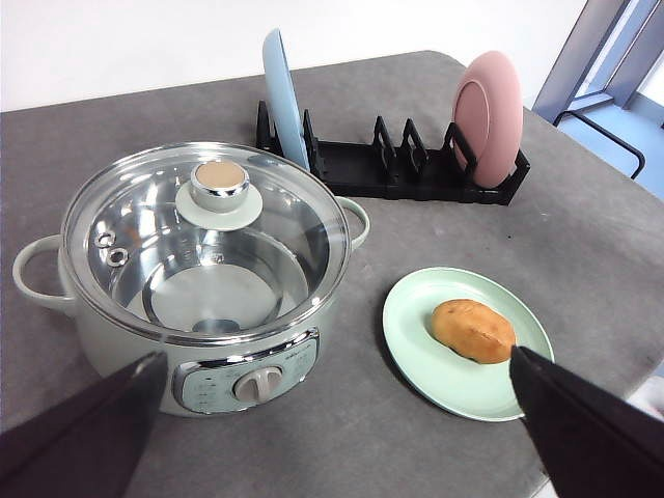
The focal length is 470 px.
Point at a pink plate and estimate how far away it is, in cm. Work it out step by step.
Position in the image: (487, 114)
Endpoints: (487, 52), (487, 188)
Span in pixels = 188 - 52 = 136 px
Real span ≈ 19.4 cm
Depth = focal length * real span / span in pixels = 470 * 19.4 / 136 = 67.0 cm
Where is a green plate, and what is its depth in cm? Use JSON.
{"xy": [416, 342], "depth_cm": 54.4}
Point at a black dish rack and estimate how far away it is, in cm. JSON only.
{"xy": [416, 170], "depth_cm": 73.4}
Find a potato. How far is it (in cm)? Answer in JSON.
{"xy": [474, 329], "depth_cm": 51.2}
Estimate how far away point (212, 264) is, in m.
0.519
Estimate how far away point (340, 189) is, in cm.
70.0
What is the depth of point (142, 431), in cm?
9.7
